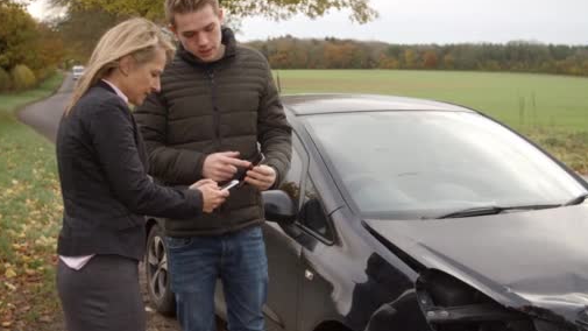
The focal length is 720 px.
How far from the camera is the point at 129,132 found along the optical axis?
2.35 metres

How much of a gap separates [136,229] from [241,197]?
74cm

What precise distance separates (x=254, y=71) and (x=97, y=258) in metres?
1.17

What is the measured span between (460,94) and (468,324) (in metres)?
36.3

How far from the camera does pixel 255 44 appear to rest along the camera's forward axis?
21397mm

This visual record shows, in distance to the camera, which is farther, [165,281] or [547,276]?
[165,281]

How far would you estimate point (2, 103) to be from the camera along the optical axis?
1422 inches

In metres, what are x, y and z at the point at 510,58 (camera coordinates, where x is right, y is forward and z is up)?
(13.86, 45.61, 6.82)

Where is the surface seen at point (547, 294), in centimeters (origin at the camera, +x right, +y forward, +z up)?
(90, 253, -45)

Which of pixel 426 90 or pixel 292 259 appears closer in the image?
pixel 292 259

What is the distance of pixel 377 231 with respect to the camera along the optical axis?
10.1 ft

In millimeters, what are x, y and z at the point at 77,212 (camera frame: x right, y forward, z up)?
(-712, 2373, -155)

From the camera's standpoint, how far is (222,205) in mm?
3095

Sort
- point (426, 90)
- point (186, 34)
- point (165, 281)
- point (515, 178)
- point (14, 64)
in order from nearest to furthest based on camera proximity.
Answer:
point (186, 34) < point (515, 178) < point (165, 281) < point (426, 90) < point (14, 64)

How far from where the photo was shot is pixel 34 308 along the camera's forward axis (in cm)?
520

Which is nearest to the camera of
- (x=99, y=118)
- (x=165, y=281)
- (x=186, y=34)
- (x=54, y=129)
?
(x=99, y=118)

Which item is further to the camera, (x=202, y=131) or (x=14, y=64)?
(x=14, y=64)

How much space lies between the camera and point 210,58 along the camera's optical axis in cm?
307

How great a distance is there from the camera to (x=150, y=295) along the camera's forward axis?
5.15 m

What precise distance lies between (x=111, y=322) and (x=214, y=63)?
122 centimetres

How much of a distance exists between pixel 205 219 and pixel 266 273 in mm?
389

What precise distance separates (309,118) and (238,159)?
1019 millimetres

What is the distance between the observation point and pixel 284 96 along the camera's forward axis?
473 cm
